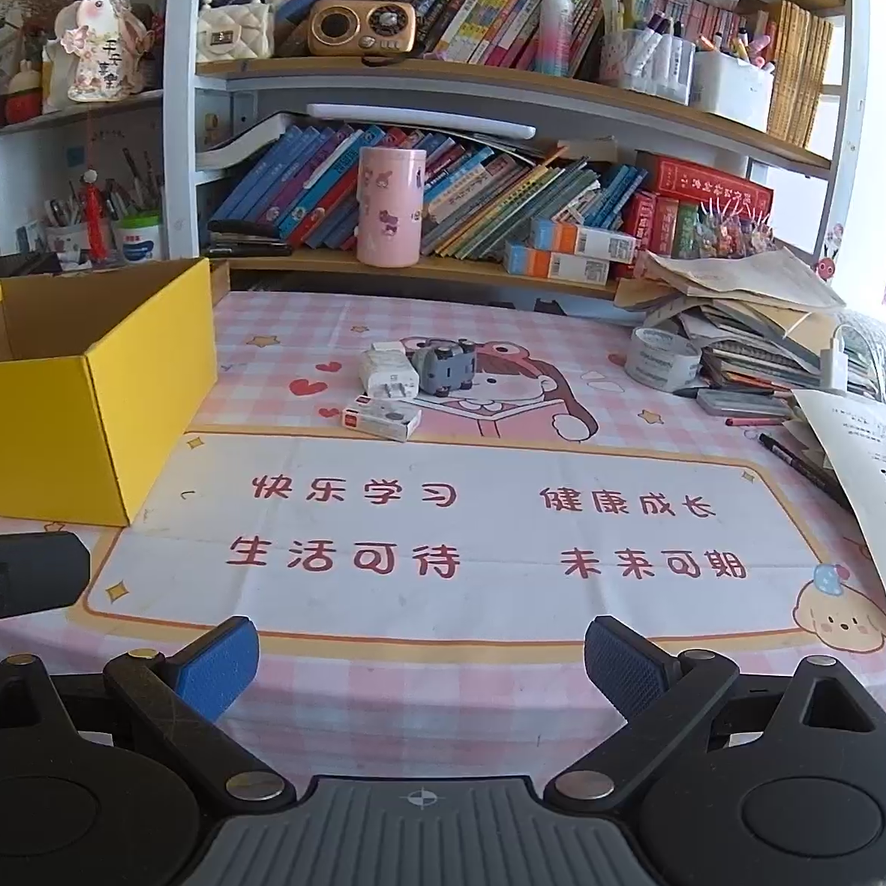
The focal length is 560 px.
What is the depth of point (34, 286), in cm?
41.5
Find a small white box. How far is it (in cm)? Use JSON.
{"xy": [381, 419], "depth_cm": 42.4}
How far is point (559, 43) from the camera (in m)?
0.548
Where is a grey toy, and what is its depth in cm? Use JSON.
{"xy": [444, 366], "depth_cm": 47.9}
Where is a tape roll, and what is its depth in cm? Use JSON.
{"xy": [662, 358], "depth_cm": 53.9}
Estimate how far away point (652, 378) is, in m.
0.554
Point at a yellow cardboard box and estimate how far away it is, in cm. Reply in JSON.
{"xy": [26, 412], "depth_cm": 26.5}
